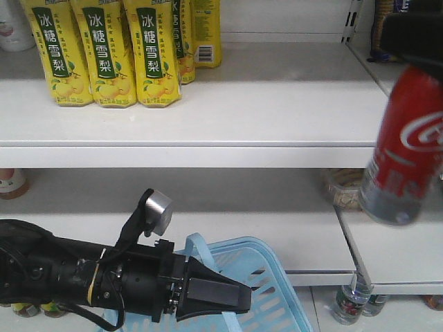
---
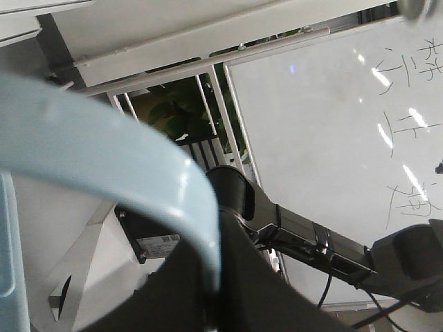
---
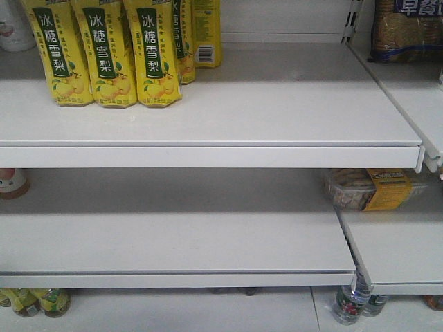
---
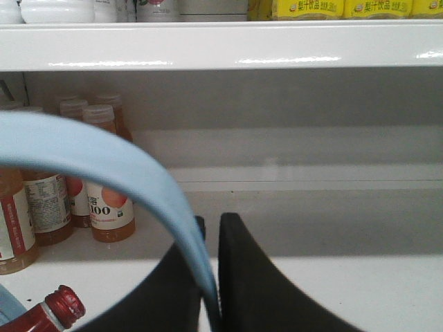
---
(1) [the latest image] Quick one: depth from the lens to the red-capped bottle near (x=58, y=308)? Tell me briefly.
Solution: About 28.7 cm.
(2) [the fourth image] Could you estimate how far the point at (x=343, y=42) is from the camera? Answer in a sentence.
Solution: It's roughly 22.6 cm from the lens.
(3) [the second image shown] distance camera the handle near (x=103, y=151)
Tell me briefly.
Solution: Depth: 6.4 cm.
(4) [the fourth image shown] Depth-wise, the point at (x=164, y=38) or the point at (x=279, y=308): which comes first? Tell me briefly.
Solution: The point at (x=279, y=308), by the look of it.
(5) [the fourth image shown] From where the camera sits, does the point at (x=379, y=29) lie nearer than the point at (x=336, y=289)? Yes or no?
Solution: Yes
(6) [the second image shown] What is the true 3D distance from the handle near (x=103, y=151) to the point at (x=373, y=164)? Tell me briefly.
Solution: roughly 122.0 cm
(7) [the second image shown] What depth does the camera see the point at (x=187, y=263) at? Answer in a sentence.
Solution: I'd estimate 8.1 cm.
